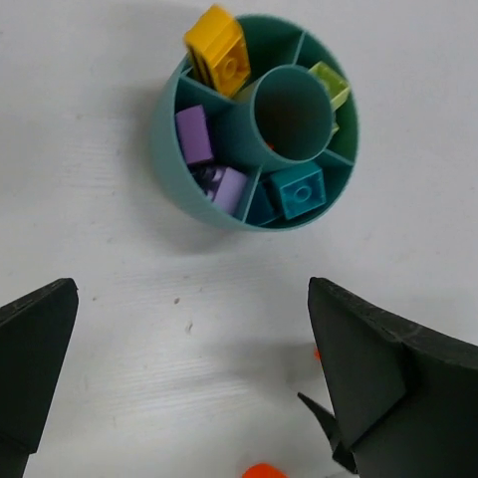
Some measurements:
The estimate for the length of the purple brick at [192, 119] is three centimetres.
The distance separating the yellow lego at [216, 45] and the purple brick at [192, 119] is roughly five centimetres.
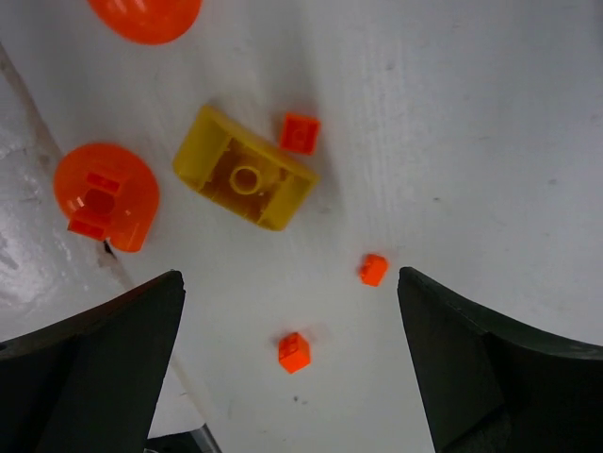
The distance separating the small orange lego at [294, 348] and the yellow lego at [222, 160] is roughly twelve centimetres.
